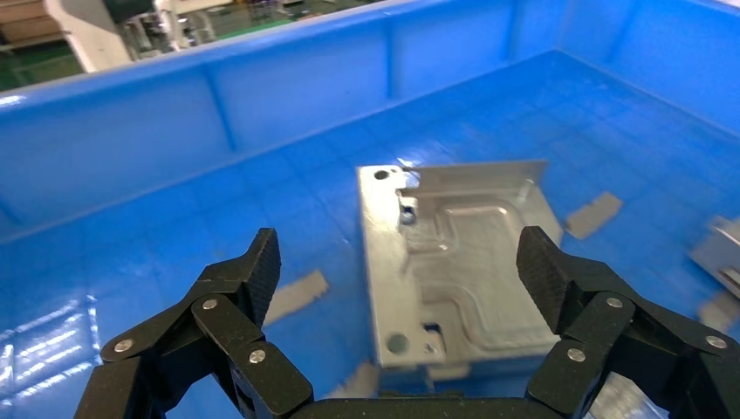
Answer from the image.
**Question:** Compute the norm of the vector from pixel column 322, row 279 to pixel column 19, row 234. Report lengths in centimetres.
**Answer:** 27.7

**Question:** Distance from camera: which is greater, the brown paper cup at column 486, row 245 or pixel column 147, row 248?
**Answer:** Not in view

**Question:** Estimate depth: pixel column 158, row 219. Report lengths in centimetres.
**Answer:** 34.7

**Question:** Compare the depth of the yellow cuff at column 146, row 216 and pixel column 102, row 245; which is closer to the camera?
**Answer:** Yellow cuff not visible

